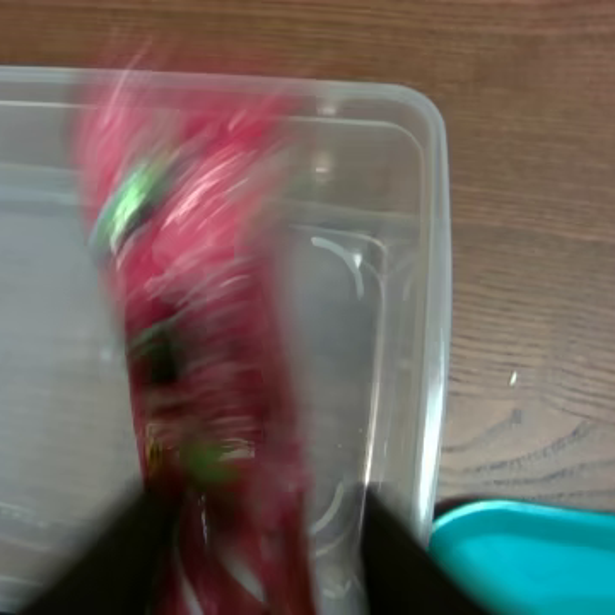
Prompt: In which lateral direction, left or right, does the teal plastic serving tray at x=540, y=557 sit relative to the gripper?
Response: Right.

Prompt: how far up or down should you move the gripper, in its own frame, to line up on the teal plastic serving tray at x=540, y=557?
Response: Down by 12.9cm.

